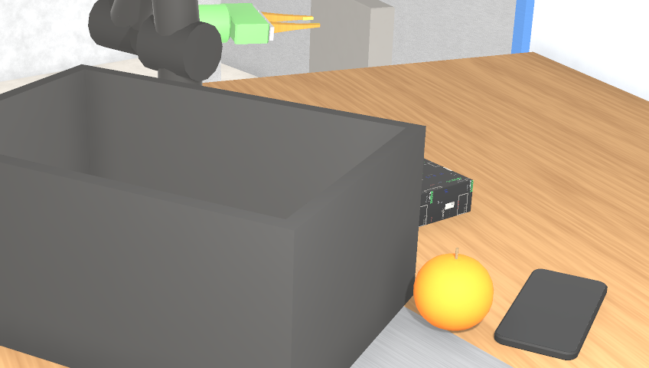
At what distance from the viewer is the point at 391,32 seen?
11.885 ft

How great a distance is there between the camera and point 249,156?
3.380 feet

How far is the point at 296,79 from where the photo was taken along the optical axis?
1678mm

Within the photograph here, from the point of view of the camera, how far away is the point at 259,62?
4794mm

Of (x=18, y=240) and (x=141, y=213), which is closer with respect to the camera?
(x=141, y=213)

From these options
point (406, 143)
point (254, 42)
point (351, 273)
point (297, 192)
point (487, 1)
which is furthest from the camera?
point (487, 1)

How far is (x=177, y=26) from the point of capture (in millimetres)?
1249

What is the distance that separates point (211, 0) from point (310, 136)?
2.112m

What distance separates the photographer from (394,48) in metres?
4.120

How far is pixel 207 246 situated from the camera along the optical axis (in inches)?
30.39

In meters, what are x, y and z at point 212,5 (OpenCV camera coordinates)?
(-0.153, -0.242, 1.446)

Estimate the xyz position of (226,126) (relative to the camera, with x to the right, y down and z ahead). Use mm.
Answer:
(-95, -55, 1030)

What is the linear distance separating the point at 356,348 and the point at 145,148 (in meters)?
0.330

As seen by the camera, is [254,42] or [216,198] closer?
[216,198]

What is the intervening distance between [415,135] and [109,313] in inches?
11.90

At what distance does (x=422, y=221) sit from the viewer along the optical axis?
116.3cm

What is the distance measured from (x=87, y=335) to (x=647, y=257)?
23.15 inches

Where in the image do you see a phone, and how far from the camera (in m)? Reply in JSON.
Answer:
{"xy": [552, 314], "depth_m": 0.972}
